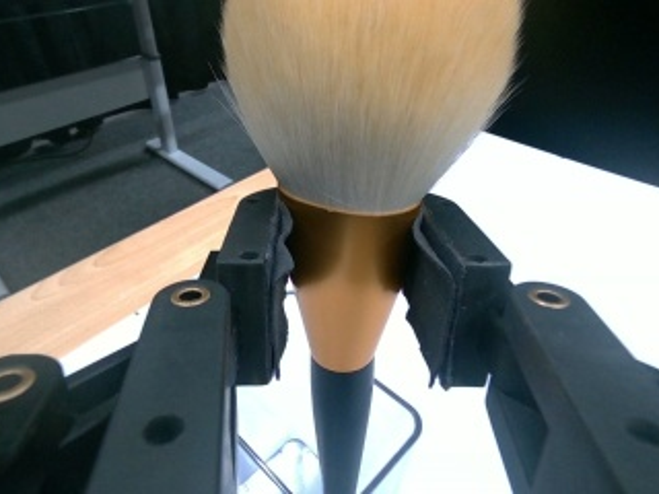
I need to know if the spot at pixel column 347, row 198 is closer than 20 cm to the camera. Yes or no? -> yes
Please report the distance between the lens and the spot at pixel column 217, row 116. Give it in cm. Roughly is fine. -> 213 cm
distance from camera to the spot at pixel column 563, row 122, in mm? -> 613 mm
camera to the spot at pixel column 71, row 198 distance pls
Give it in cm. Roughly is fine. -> 153 cm
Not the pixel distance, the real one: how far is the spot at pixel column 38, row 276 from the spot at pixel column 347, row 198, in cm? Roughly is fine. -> 141 cm
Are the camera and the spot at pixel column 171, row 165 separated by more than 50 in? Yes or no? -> yes
